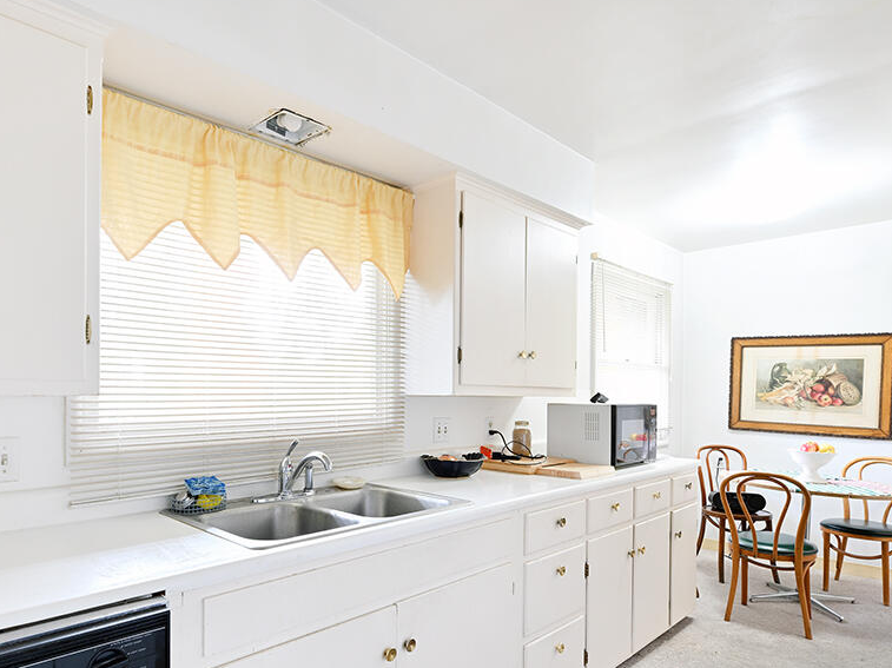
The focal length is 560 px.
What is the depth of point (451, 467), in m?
2.36
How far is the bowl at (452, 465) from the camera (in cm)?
240.6
